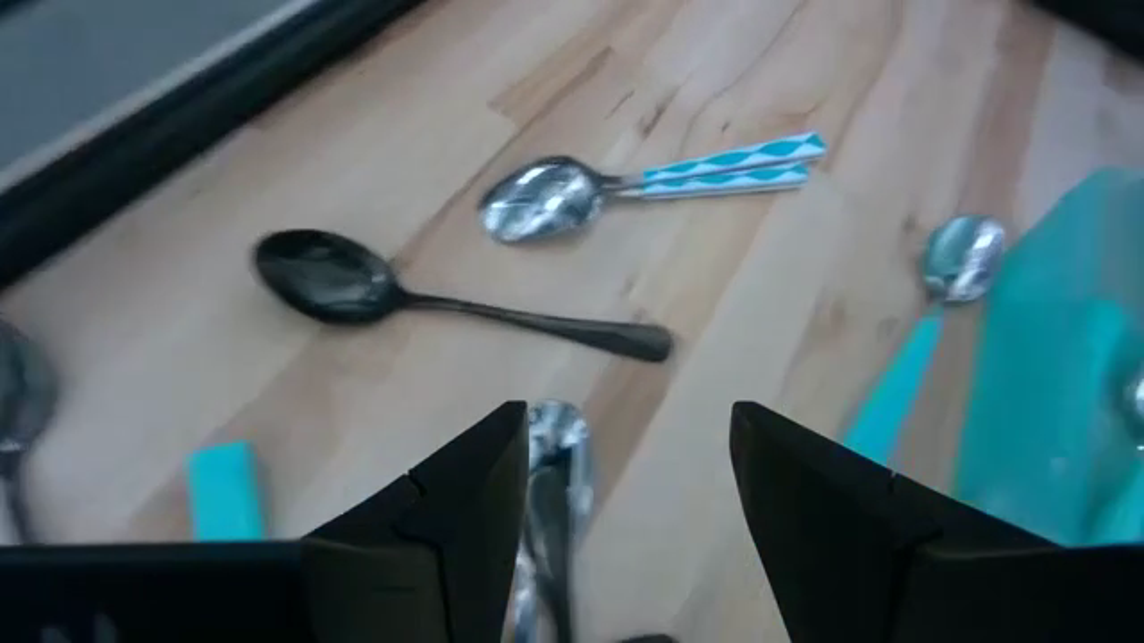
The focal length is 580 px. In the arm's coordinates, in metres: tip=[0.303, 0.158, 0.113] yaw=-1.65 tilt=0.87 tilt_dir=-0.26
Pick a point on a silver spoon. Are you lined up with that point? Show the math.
Silver spoon: pixel (556, 468)
Spot straight below the gripper: (544, 528)
Error right in the image ≈ 0.003 m
Error up in the image ≈ 0.019 m
Image right, in the arm's axes = (cos(yaw), sin(yaw)) = (cos(-1.65), sin(-1.65)) = (-0.079, -0.997)
Image up, in the arm's axes = (-sin(yaw), cos(yaw)) = (0.997, -0.079)
Move = error right × image right + error up × image up = 0.003 × (-0.079, -0.997) + 0.019 × (0.997, -0.079) = (0.019, -0.004) m
Goal = tip + move = (0.303, 0.158) + (0.019, -0.004) = (0.322, 0.154) m
Length of the move = √(0.019² + (-0.004)²) = 0.019 m
Lined up (within 0.02 m)? 0.019 < 0.02, so yes
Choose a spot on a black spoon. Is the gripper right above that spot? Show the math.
Black spoon: pixel (360, 288)
Spot straight below the gripper: (544, 528)
Error right in the image ≈ -0.075 m
Error up in the image ≈ 0.085 m
Image right, in the arm's axes = (cos(yaw), sin(yaw)) = (cos(-1.65), sin(-1.65)) = (-0.079, -0.997)
Image up, in the arm's axes = (-sin(yaw), cos(yaw)) = (0.997, -0.079)
Move = error right × image right + error up × image up = -0.075 × (-0.079, -0.997) + 0.085 × (0.997, -0.079) = (0.091, 0.068) m
Goal = tip + move = (0.303, 0.158) + (0.091, 0.068) = (0.394, 0.226) m
Length of the move = √(0.091² + 0.068²) = 0.114 m
Lined up (within 0.02 m)? 0.114 ≥ 0.02, so no
